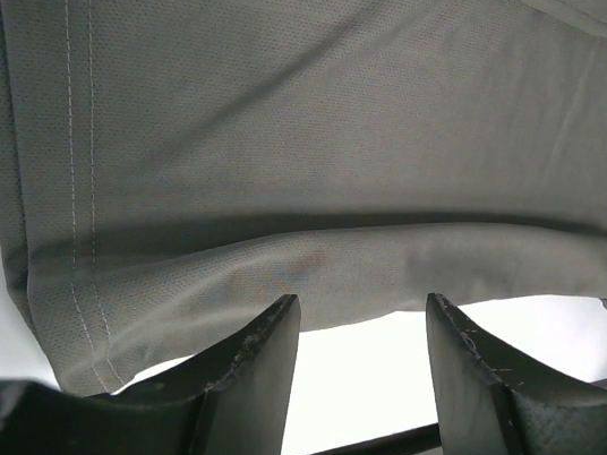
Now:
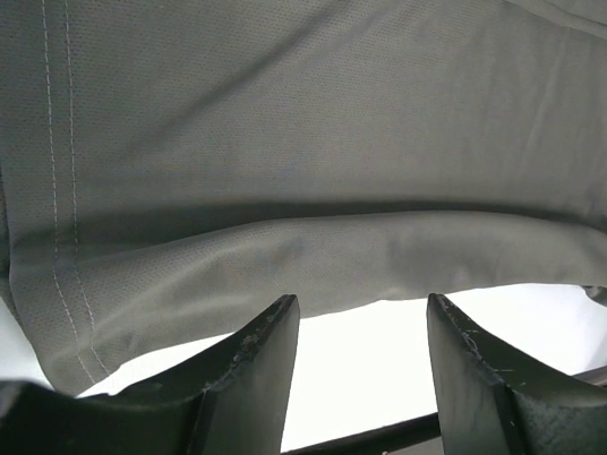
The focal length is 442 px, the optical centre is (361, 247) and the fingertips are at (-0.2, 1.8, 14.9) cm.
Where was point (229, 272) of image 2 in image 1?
[246, 284]
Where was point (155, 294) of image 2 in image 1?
[172, 307]
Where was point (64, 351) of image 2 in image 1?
[80, 364]
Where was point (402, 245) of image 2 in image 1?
[420, 256]
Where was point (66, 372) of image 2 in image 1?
[81, 384]
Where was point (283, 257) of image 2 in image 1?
[301, 270]
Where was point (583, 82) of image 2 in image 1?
out of view
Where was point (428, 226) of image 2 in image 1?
[447, 238]
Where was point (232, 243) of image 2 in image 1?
[250, 256]
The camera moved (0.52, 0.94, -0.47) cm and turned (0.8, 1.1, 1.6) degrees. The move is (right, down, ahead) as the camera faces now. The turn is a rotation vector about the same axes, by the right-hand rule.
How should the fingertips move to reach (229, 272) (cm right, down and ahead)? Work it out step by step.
In image 1: (246, 284)
Lens distortion: small
Without the rotation = (246, 284) rotated by (-0.8, -1.1, -1.6) degrees = (238, 294)
Shift in y = 294 − 272 = 22 px
Pixels from centre = 294 − 247 = 47 px
Depth = (focal length × move down − pixels from centre × move ahead) ÷ shift = (442 × 0.94 − 47 × (-0.47)) ÷ 22 = (415.48 − (-22.09)) ÷ 22 = 437.57 ÷ 22 = 19.9 cm
Right of the camera = (x − centre x) × depth ÷ focal length = (229 − 361) × 19.9 ÷ 442 = -5.9 cm
Down from the camera = (y − centre y) × depth ÷ focal length = (272 − 247) × 19.9 ÷ 442 = 1.1 cm
Offset = (right, down, depth) − fingertips = (-5.9, 1.1, 19.9) − (-0.2, 1.8, 14.9) = (-5.7, -0.7, 5.0) cm
Between the fingers? no
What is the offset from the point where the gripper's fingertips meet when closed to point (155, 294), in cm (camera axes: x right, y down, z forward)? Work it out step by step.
In image 1: (172, 307)
Lens distortion: small
Without the rotation = (172, 307) rotated by (-0.8, -1.1, -1.6) degrees = (163, 319)
Shift in y = 319 − 294 = 25 px
Pixels from centre = 319 − 247 = 72 px
Depth = (focal length × move down − pixels from centre × move ahead) ÷ shift = (442 × 0.94 − 72 × (-0.47)) ÷ 25 = (415.48 − (-33.84)) ÷ 25 = 449.32 ÷ 25 = 18.0 cm
Right of the camera = (x − centre x) × depth ÷ focal length = (155 − 361) × 18.0 ÷ 442 = -8.4 cm
Down from the camera = (y − centre y) × depth ÷ focal length = (294 − 247) × 18.0 ÷ 442 = 1.9 cm
Offset = (right, down, depth) − fingertips = (-8.4, 1.9, 18.0) − (-0.2, 1.8, 14.9) = (-8.2, 0.1, 3.1) cm
Between the fingers? no
